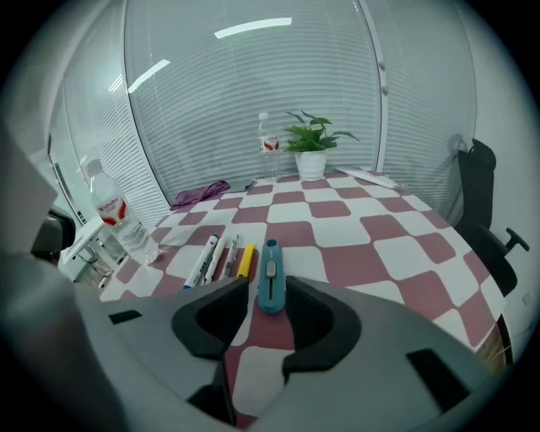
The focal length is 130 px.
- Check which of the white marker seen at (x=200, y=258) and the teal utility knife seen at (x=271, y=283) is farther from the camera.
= white marker
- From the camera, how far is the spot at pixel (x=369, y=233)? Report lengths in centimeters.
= 18.5
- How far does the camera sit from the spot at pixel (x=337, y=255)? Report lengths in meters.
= 0.168
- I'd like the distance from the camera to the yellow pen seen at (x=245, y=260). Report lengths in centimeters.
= 18.1
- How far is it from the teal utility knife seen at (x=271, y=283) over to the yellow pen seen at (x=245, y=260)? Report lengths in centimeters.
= 5.4
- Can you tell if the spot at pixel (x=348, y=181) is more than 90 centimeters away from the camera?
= No
